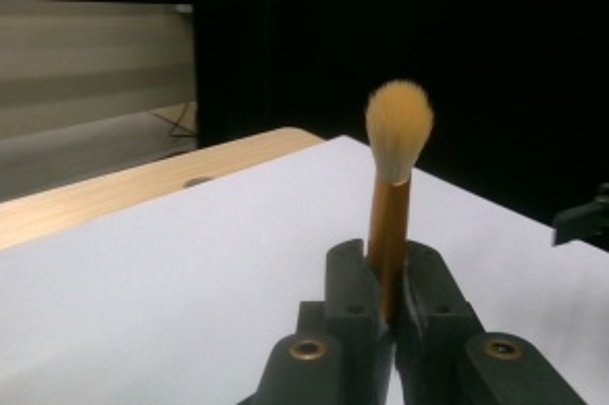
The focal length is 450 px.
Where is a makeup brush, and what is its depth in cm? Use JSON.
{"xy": [400, 111], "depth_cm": 7.9}
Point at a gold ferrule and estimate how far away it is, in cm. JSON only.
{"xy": [387, 239], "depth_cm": 9.1}
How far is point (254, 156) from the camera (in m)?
0.618
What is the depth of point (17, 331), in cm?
29.3
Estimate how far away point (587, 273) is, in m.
0.487
